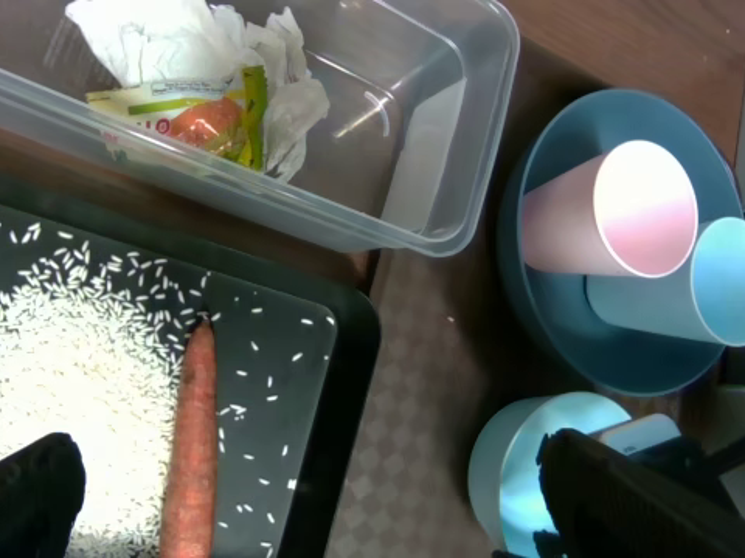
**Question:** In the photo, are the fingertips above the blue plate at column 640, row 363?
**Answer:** No

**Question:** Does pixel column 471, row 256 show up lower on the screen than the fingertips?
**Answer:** No

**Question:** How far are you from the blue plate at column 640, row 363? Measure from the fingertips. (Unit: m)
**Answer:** Around 0.338 m

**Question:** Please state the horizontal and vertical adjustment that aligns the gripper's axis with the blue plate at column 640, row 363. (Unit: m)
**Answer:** 0.228 m right and 0.130 m down

